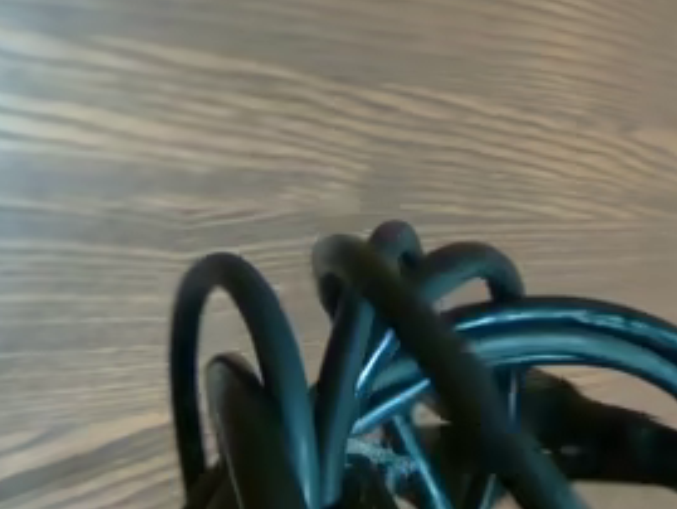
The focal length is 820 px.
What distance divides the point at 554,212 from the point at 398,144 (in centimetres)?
15.7

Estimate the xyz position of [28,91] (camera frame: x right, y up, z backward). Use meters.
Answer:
(-0.124, 0.065, -0.320)

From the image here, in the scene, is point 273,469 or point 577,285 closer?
point 273,469

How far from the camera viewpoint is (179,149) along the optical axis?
36.7 centimetres

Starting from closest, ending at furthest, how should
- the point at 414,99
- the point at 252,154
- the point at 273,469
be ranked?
the point at 273,469
the point at 252,154
the point at 414,99

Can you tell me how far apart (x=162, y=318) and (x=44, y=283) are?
0.188 ft

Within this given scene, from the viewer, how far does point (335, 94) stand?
42.7 cm

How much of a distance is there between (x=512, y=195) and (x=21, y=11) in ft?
1.068

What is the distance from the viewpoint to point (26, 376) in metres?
0.326

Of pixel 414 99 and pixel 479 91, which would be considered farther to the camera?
pixel 479 91

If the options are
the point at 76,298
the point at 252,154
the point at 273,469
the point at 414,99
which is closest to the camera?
the point at 273,469

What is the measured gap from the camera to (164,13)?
35.9 cm

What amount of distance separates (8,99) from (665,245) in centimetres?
53.2

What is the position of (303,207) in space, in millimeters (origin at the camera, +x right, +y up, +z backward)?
(-18, 24, -416)

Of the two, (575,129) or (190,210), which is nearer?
(190,210)

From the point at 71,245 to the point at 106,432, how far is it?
81mm

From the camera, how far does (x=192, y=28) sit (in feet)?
1.208

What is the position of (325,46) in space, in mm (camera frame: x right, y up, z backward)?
(-7, 109, -422)

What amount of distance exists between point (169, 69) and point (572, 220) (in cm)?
32.9

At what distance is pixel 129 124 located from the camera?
351 millimetres

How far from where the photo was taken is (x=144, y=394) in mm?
362

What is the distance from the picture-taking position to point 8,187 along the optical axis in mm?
317

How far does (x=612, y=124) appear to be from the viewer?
2.002ft
